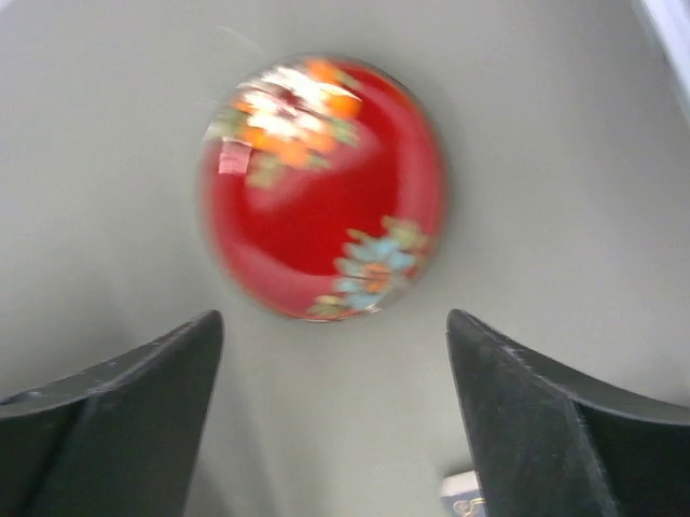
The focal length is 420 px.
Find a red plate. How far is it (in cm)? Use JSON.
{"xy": [325, 164], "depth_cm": 26.8}
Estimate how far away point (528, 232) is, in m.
0.241
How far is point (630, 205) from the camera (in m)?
0.225
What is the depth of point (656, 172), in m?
0.220
